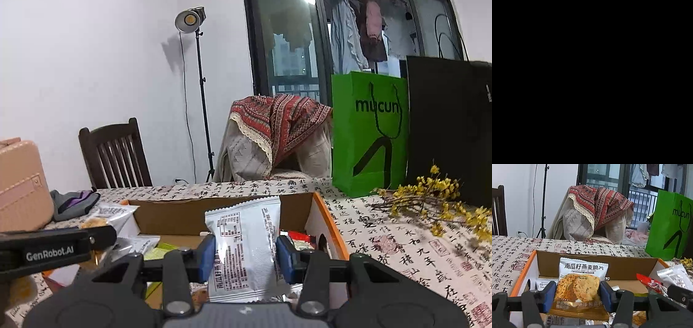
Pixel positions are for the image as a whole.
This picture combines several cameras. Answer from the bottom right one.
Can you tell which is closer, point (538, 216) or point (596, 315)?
point (596, 315)

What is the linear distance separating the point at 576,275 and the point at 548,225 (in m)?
1.639

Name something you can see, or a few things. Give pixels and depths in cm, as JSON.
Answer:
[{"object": "open cardboard box", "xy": [619, 263], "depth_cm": 36.8}, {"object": "oat crisp packet", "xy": [579, 286], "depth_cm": 14.1}]

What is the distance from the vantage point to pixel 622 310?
0.077 m

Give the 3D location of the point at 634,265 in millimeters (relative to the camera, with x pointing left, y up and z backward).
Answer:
(-110, -51, -377)

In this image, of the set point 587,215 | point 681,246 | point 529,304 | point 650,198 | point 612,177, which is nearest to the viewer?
point 529,304

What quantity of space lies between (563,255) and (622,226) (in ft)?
3.114

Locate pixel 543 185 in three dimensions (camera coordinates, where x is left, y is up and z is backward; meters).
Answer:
(0.519, 0.666, -1.461)

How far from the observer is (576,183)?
173.5cm

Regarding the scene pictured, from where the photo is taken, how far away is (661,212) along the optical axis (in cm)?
51.9

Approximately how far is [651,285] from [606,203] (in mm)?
860

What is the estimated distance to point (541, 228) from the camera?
5.425 feet

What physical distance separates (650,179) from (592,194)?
303.8cm

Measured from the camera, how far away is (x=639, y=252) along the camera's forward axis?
598 millimetres

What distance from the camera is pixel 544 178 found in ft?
4.696

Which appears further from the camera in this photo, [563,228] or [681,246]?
[563,228]

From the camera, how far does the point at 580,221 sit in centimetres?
104.3

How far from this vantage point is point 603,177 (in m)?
1.917
